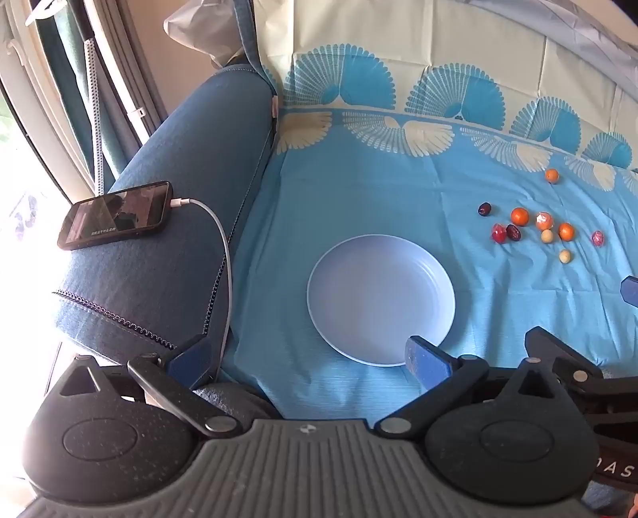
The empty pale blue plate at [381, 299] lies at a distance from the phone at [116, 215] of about 356 mm.
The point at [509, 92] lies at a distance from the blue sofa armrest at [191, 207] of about 766 mm.
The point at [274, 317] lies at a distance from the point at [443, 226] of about 319 mm.
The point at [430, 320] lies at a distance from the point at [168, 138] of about 468 mm.
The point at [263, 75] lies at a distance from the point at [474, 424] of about 733 mm.
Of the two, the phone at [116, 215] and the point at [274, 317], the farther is the point at [274, 317].
